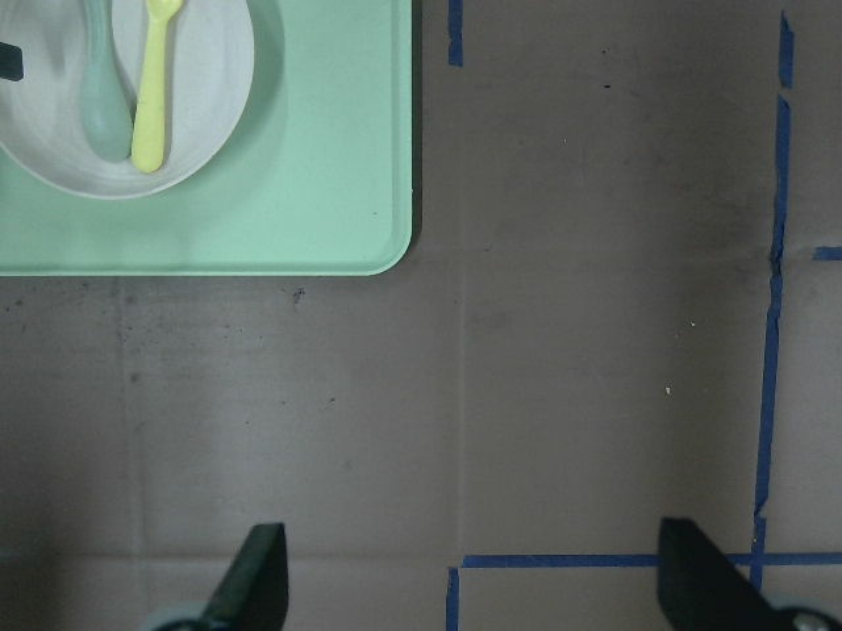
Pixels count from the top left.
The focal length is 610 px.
Q: After a 200 mm push forward along its pointing axis, is the end effector still shy of the plate near (212, 36)? Write 1 for yes and 0 for no.
A: 1
Q: gripper has to go right for the plate near (212, 36)? Write 1 for yes and 0 for no.
A: 0
Q: Measure how far the plate near (212, 36) sits above or below the gripper's centerline in the wrist view. Answer in millimetres. Use a full sentence.
A: To line the gripper up with the plate near (212, 36) in its own frame, it must move 225 mm up.
